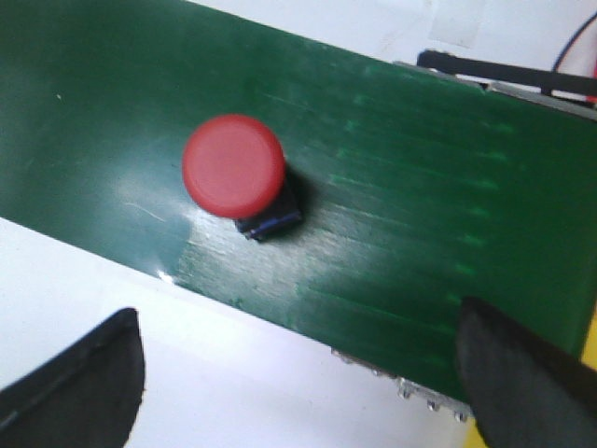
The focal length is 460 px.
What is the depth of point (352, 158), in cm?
23.6
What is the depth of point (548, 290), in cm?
22.0
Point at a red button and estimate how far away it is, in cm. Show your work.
Position in the image: (233, 158)
Edge pixels: (182, 167), (284, 167)
Size in the image = 284 - 182 = 102 px
Physical size ≈ 3.5 cm
Depth = focal length × physical size / size in the image = 460 × 3.5 / 102 = 15.8 cm
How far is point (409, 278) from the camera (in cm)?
22.6
